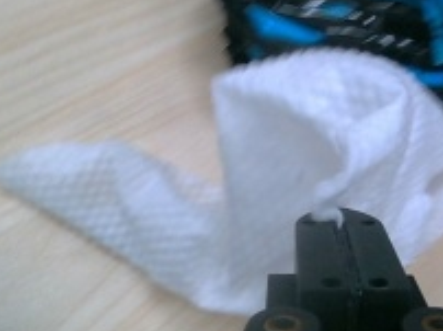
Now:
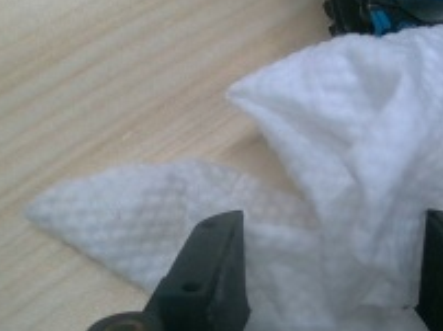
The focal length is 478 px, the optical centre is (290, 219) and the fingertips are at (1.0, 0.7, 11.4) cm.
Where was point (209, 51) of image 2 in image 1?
[132, 56]
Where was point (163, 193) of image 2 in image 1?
[96, 163]
